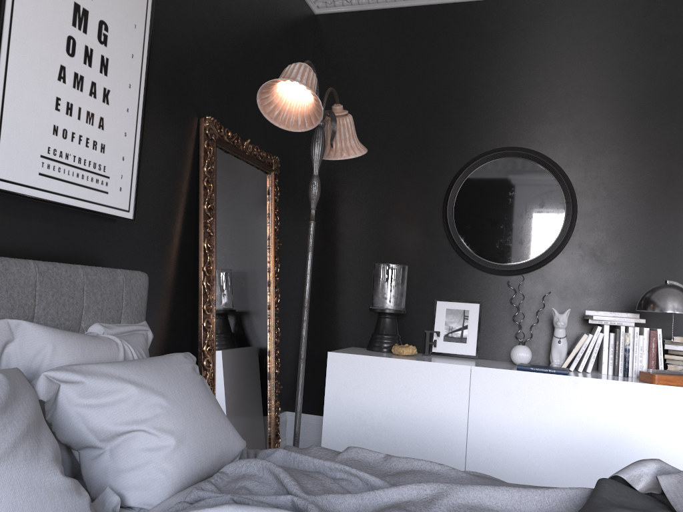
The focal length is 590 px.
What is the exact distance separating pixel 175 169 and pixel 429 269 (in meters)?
2.07

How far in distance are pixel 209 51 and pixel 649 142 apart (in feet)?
9.58

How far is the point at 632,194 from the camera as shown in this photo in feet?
13.1

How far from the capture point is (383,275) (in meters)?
4.17

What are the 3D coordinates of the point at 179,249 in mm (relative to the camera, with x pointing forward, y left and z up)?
(3129, 859, 96)

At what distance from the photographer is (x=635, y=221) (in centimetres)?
398

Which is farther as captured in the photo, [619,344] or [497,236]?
[497,236]

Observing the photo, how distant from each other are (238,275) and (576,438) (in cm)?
219

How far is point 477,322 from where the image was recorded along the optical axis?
4.19m

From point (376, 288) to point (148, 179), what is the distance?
1883mm

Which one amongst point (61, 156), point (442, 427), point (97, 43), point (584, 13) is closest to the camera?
point (61, 156)

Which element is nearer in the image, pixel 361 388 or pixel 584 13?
pixel 361 388

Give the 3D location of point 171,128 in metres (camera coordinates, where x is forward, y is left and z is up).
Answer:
(3.01, 0.86, 0.71)

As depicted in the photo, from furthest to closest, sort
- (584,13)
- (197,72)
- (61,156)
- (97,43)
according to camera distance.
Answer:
1. (584,13)
2. (197,72)
3. (97,43)
4. (61,156)

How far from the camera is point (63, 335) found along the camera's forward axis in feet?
6.40

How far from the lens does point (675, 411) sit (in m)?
3.25

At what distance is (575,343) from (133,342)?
277cm

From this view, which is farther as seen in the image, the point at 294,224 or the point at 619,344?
the point at 294,224

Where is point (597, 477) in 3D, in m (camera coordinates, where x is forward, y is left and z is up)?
(3.35, -1.45, -1.19)

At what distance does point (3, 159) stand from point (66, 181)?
0.95ft

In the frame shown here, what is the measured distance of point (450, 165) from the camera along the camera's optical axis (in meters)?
4.38

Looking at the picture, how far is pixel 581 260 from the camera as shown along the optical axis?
4064mm

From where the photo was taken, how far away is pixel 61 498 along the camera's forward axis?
133 centimetres
